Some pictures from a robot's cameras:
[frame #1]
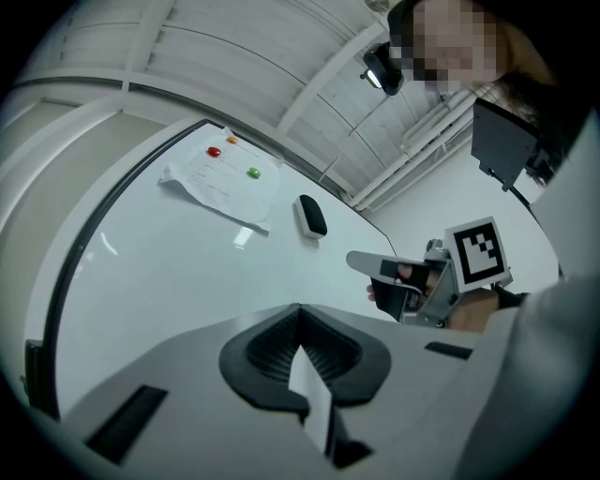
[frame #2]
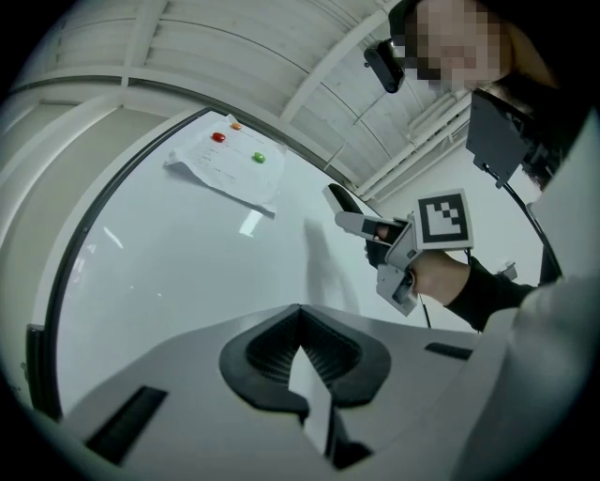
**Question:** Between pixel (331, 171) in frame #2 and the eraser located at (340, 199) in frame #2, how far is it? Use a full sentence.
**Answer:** The direct distance between the eraser located at (340, 199) in frame #2 and pixel (331, 171) in frame #2 works out to 1.68 m.

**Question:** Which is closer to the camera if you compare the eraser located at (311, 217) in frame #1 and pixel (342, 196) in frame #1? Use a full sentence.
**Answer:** Depth-wise, of the eraser located at (311, 217) in frame #1 and pixel (342, 196) in frame #1, the nearer is the eraser located at (311, 217) in frame #1.

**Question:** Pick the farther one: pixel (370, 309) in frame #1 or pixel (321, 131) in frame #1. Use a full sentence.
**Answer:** Of pixel (370, 309) in frame #1 and pixel (321, 131) in frame #1, the one with the larger depth is pixel (321, 131) in frame #1.

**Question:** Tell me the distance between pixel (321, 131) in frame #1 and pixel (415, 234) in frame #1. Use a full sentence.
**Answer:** The actual distance between pixel (321, 131) in frame #1 and pixel (415, 234) in frame #1 is close to 1.61 m.

